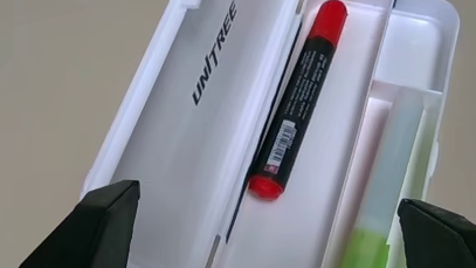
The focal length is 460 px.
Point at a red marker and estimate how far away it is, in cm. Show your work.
Pixel: (297, 101)
Endpoints: (283, 94), (315, 105)
Span in the image = √((315 - 283)² + (105 - 94)²) = 34 px
True span ≈ 1.7 cm
Distance = focal length · true span / span in the image = 460 · 1.7 / 34 = 23.0 cm
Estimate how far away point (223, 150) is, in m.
0.219
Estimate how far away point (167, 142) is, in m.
0.175
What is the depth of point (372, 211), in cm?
21.6
